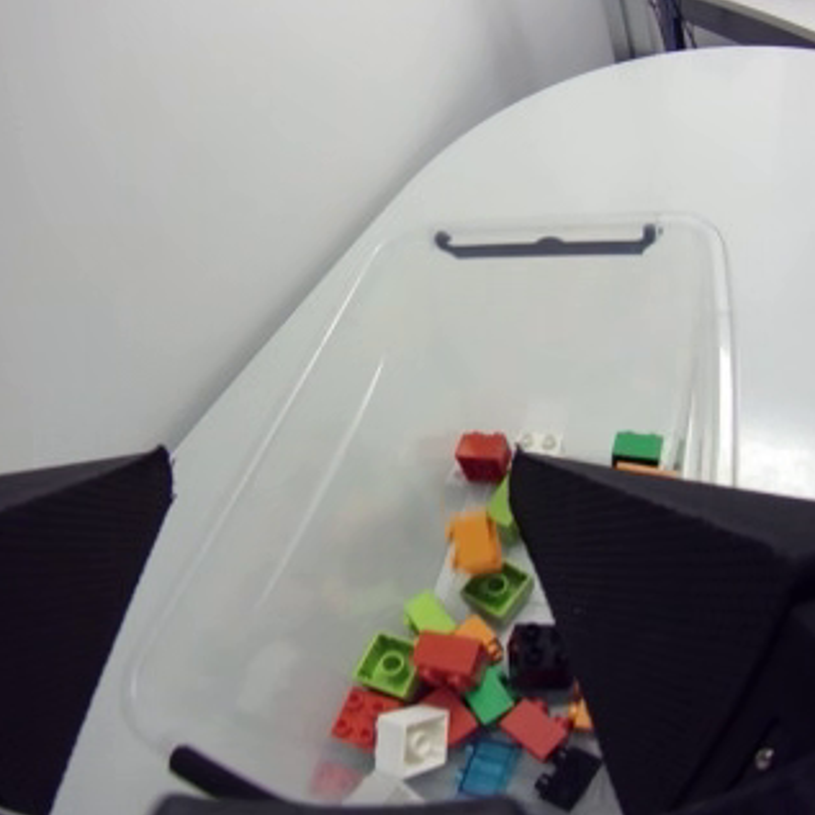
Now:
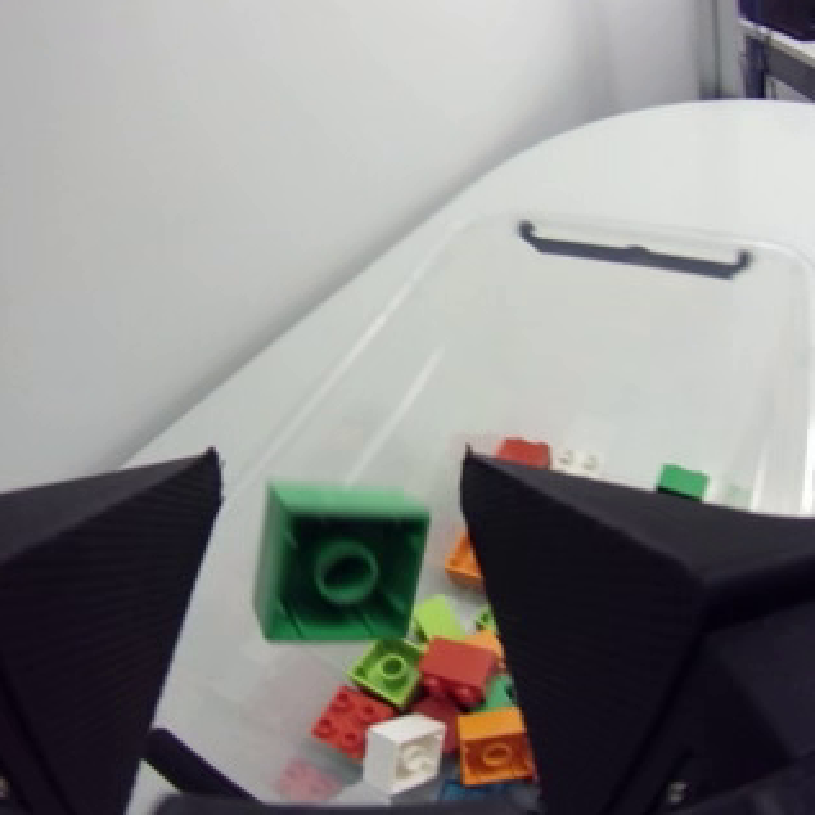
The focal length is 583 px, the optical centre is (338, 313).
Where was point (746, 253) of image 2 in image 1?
[652, 227]
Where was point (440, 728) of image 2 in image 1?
[443, 715]
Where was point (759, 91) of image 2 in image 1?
[677, 40]
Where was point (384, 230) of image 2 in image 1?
[324, 248]
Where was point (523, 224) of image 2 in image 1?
[439, 236]
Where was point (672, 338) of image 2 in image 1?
[597, 316]
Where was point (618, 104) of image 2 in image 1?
[536, 79]
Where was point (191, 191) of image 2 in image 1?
[133, 249]
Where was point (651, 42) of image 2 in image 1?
[560, 12]
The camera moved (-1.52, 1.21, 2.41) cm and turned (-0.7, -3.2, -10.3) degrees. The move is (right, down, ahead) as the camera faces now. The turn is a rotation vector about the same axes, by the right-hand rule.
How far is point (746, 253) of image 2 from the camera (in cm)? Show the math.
In image 1: (652, 227)
Lens distortion: too large to triangulate
Depth by eye ≈ 21.6 cm
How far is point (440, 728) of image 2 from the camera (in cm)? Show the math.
In image 1: (443, 715)
Lens distortion: too large to triangulate
Depth by eye ≈ 21.1 cm
